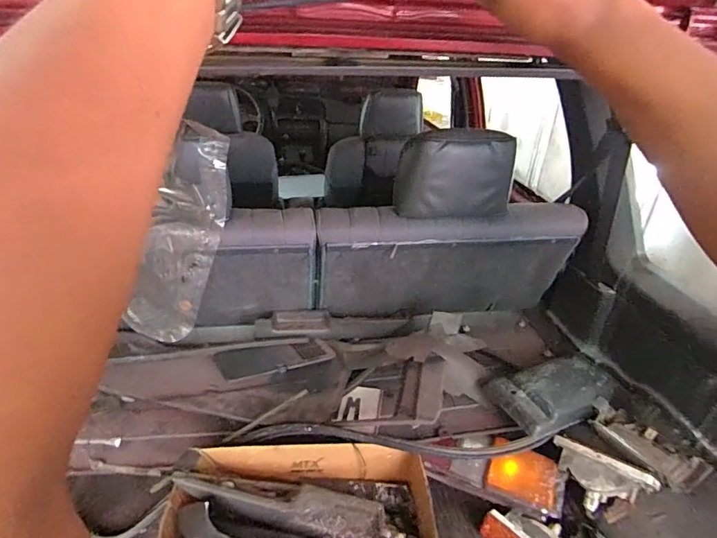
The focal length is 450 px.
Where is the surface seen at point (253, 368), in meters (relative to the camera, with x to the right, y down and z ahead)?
(-0.243, 0.230, 1.034)

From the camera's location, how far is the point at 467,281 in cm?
113.7

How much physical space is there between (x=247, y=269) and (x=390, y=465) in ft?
1.68

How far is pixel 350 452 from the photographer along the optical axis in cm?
82.6

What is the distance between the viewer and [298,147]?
109.77 inches

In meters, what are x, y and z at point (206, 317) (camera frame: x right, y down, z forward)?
(-0.381, 0.123, 1.125)

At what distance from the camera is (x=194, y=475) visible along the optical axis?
730mm

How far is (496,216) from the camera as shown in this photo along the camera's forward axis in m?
1.01

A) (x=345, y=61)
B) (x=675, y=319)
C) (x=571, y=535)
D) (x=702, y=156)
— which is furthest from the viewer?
(x=675, y=319)

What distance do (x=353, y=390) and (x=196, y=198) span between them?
53.6 cm

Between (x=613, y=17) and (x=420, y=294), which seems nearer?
(x=613, y=17)

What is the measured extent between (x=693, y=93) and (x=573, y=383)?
0.76m

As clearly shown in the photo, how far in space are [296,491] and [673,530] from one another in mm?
623

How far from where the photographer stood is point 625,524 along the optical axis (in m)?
0.77

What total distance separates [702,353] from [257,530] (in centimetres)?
85.7

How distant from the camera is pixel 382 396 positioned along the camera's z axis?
100.0cm

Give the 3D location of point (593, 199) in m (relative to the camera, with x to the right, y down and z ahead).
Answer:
(0.556, -0.165, 1.061)

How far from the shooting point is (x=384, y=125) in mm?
1815

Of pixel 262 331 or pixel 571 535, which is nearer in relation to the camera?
pixel 571 535

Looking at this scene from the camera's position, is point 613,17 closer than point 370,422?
Yes

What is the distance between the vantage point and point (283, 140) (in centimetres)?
280.2

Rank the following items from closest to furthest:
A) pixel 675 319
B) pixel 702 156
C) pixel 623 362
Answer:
pixel 702 156 → pixel 675 319 → pixel 623 362

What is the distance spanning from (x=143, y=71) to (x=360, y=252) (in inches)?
34.23
